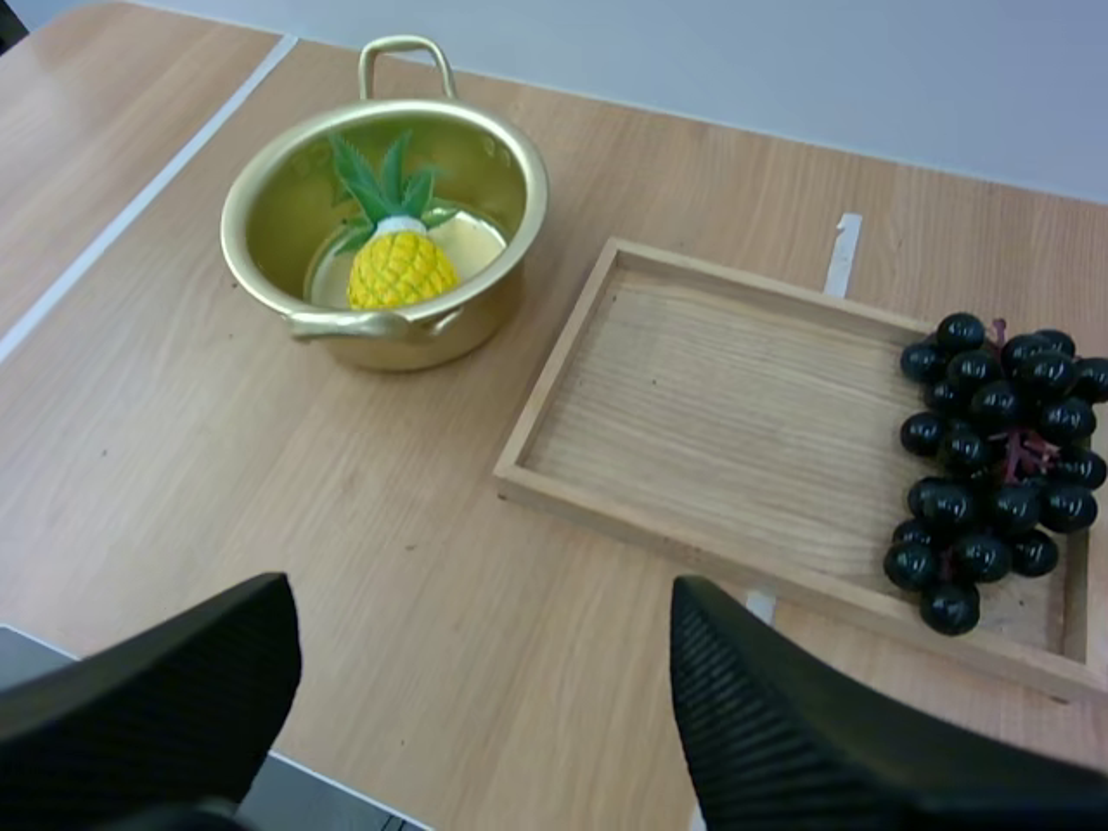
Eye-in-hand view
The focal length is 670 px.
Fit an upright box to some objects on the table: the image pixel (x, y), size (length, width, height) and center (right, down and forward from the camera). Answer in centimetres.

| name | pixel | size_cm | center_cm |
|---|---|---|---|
| gold metal pot | [283, 213] | [16.5, 16.1, 8.4] | [-8.6, -9.8, 36.3] |

